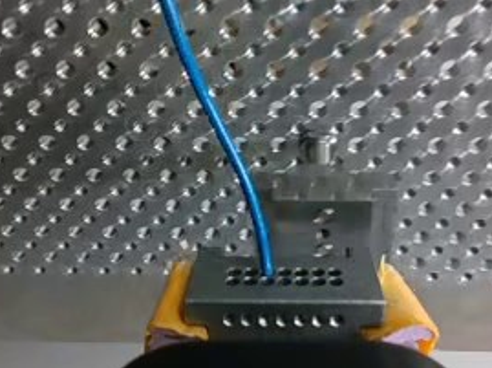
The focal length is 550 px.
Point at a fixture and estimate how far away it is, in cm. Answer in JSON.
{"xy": [330, 209], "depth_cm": 16.1}
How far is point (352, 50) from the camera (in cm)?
25.2
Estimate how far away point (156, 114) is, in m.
0.276
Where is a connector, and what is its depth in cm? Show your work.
Position in the image: (284, 286)
Edges: (191, 269), (375, 269)
Size in pixels = 375 − 191 = 184 px
Actual size ≈ 4.0 cm
Depth = focal length × actual size ÷ size in pixels = 550 × 4.0 ÷ 184 = 12.0 cm
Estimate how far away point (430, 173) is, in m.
0.289
